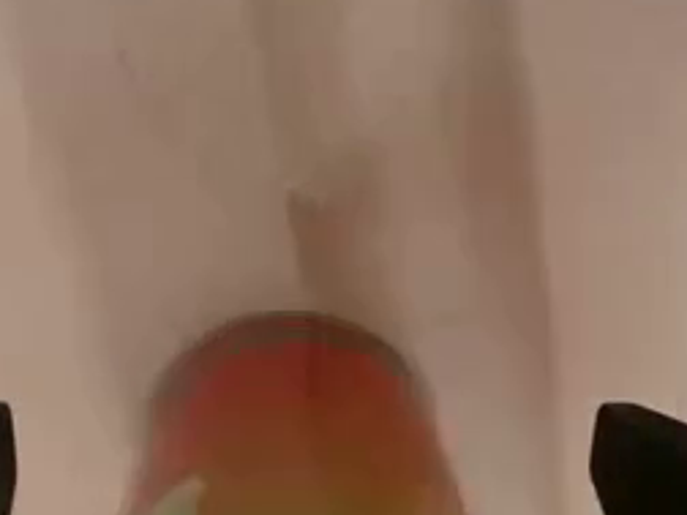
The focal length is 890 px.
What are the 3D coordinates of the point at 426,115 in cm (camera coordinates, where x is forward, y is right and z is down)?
(18.0, 1.6, -2.8)

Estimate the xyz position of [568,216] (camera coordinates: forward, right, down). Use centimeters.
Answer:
(18.9, 4.6, -0.8)

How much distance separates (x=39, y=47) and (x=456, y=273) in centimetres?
9.7

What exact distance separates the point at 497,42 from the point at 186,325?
0.09m

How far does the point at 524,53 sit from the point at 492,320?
0.06 m

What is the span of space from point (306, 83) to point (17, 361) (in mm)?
86

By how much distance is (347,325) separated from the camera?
0.19 meters

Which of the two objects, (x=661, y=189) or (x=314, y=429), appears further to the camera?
(x=661, y=189)

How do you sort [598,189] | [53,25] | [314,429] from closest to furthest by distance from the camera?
[314,429], [53,25], [598,189]

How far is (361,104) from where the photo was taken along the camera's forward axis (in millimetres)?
178

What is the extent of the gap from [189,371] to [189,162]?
4.4 cm

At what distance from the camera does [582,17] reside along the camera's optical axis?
17.7 centimetres

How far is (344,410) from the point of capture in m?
0.15

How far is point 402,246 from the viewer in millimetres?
188

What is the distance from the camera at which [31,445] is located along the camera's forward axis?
7.61 inches

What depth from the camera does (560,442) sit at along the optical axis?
0.21m

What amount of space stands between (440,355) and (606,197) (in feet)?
0.16

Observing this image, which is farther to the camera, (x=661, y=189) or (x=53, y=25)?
(x=661, y=189)

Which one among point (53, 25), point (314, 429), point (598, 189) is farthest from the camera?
point (598, 189)

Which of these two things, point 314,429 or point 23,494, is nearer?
point 314,429

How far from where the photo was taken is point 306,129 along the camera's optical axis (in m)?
0.18

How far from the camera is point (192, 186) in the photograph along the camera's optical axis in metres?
0.18

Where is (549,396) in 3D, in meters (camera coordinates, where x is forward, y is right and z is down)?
(0.202, 0.045, 0.031)
